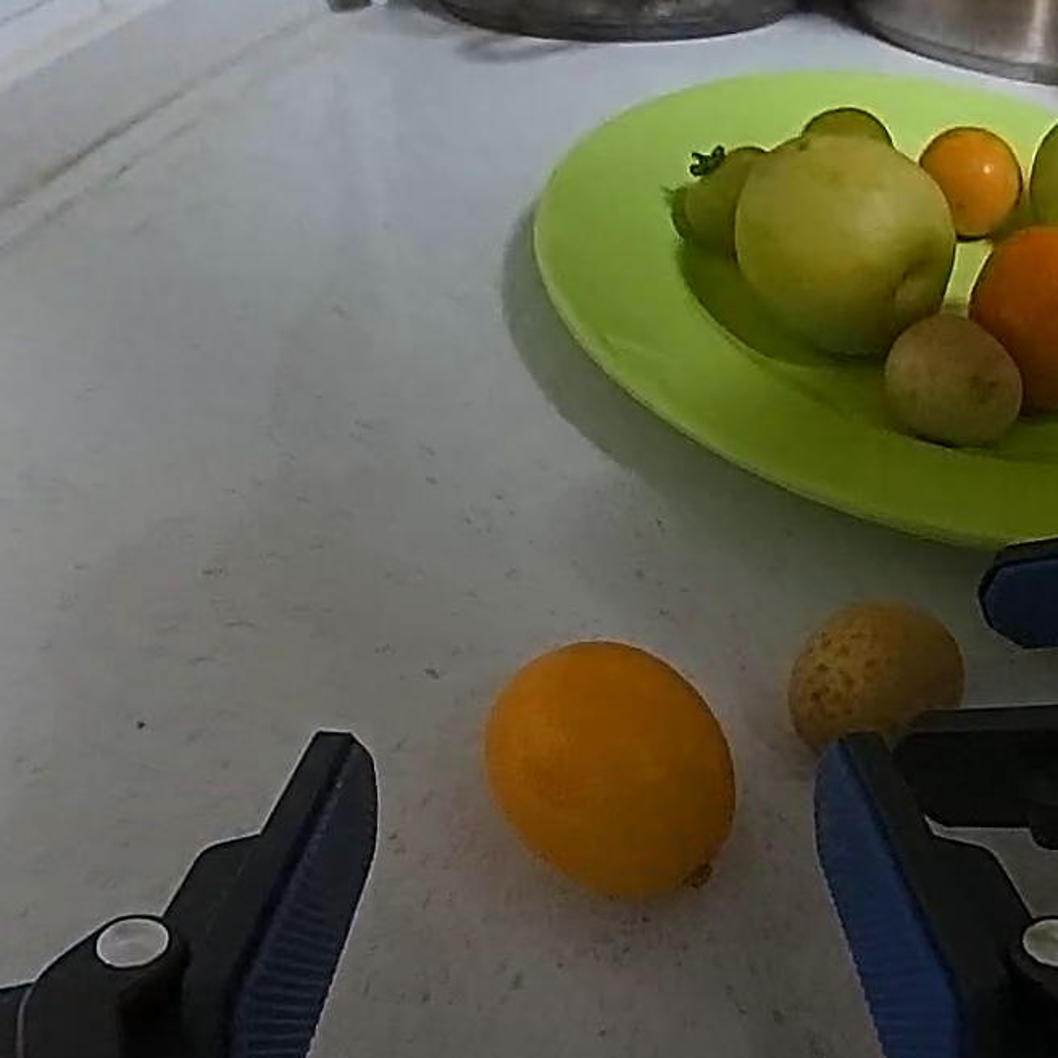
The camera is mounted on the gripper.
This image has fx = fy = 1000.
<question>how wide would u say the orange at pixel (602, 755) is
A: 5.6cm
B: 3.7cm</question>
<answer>B</answer>
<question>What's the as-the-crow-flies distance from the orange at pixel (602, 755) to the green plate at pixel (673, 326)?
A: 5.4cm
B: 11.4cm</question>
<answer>B</answer>
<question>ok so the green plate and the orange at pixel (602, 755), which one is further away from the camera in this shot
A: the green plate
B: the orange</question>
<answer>A</answer>
